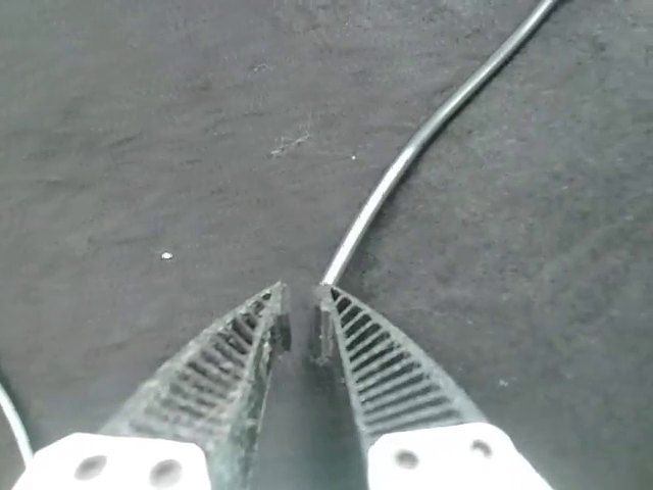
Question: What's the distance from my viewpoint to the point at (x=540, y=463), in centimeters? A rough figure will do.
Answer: 12

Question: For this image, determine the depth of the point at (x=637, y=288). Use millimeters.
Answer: 128

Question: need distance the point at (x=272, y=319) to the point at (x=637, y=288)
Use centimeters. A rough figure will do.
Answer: 10

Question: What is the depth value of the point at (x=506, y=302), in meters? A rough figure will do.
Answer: 0.13

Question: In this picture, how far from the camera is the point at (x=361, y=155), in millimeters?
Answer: 146

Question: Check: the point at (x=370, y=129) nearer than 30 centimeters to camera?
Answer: yes

